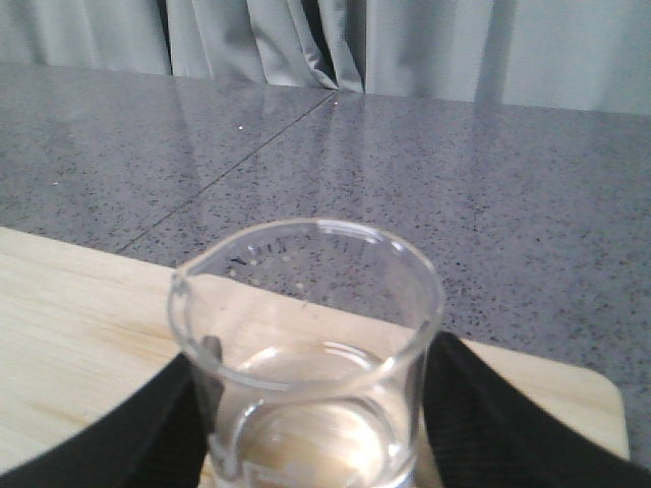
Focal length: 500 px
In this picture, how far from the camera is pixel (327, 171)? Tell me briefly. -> Somewhere near 13.0in.
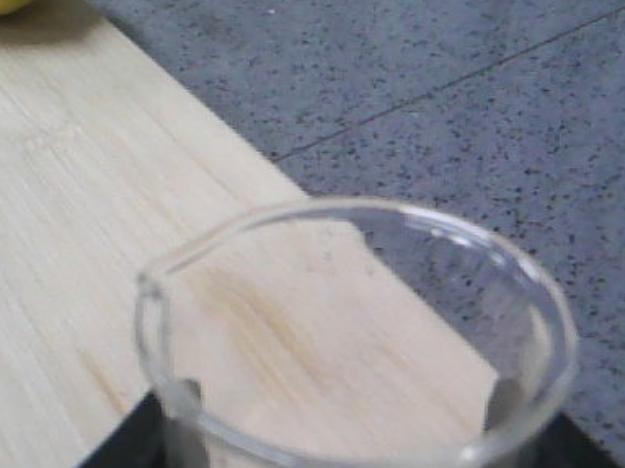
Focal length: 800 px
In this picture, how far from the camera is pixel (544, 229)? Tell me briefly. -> Somewhere near 9.1in.
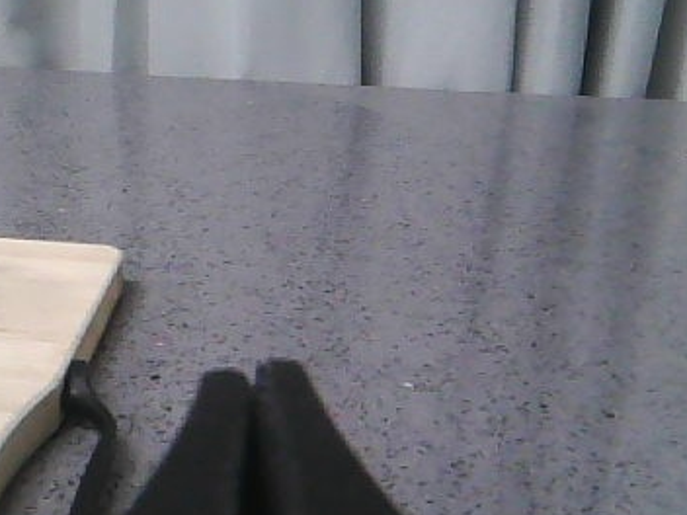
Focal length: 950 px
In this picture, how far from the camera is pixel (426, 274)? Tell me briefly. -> Somewhere near 16.1in.
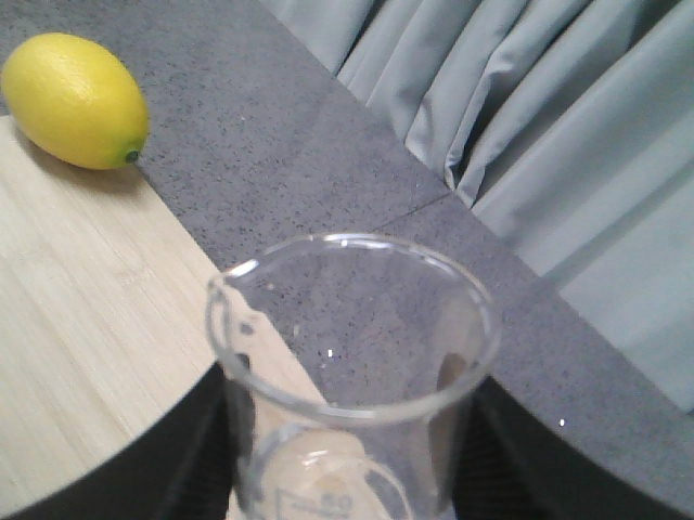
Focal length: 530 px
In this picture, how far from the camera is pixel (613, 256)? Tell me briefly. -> Somewhere near 21.7in.
